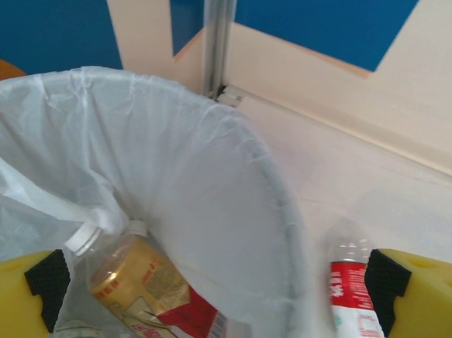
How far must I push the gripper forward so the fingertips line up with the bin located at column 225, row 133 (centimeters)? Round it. 13 centimeters forward.
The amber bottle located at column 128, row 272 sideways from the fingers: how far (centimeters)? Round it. My estimate is 8 centimeters left.
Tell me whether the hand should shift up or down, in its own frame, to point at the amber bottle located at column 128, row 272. You'd move down.
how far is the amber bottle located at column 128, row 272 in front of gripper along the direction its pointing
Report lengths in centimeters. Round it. It's 13 centimeters.
